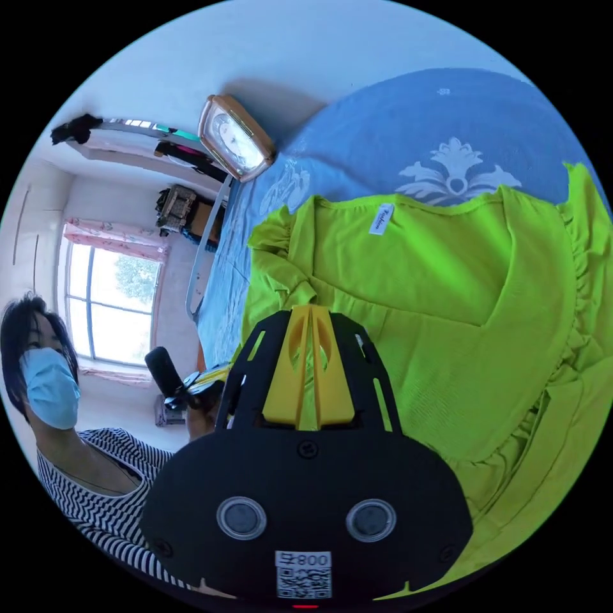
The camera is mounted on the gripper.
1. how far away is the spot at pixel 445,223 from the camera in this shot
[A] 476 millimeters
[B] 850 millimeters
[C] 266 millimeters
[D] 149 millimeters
D
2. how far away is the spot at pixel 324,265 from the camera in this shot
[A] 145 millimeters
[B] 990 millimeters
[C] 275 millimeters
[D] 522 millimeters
C
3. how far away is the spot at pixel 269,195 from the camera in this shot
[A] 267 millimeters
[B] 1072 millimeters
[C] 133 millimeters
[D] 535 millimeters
D
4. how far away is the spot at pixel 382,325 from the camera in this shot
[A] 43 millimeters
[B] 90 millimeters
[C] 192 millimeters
C
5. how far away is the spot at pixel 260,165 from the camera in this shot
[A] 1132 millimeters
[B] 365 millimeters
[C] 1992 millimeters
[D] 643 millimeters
D
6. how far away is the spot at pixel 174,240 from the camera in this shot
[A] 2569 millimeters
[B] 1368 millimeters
A
